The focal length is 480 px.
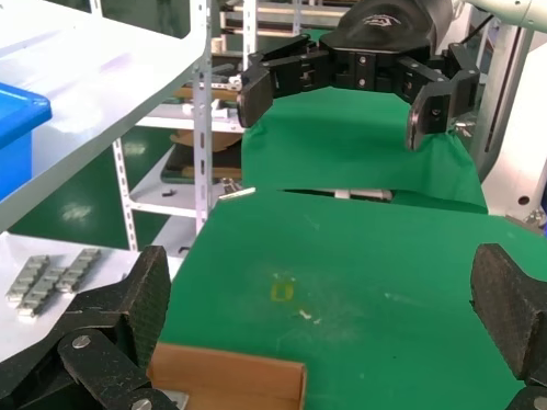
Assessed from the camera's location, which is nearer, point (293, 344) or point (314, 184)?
point (293, 344)

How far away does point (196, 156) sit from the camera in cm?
84.0

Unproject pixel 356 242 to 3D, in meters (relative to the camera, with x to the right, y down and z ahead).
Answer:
(0.141, 0.065, 0.804)

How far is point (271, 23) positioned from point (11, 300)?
2238mm

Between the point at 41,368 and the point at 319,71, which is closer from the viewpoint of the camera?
the point at 41,368

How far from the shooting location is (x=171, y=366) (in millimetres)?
531

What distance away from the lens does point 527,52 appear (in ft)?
5.47

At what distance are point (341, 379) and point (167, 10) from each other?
4.94 m

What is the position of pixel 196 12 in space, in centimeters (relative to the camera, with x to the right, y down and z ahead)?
(-11.1, -27.7, 70.5)

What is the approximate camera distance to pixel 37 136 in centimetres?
43.9

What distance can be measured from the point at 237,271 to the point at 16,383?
634 mm

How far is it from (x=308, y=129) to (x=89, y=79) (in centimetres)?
86.7

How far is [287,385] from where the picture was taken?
0.52m

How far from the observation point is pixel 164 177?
2010mm

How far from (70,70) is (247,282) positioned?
0.36 metres

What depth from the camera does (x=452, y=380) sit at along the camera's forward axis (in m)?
0.56

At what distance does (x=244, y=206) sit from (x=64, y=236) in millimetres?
1515

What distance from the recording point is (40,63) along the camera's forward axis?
0.60 m

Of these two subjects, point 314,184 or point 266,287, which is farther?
point 314,184

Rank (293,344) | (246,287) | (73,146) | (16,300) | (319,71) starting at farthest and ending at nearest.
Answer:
(16,300)
(246,287)
(293,344)
(73,146)
(319,71)

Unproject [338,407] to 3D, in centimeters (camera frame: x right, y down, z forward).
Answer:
(7.3, 22.9, 52.5)

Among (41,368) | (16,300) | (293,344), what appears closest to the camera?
(41,368)

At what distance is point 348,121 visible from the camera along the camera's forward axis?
53.33 inches
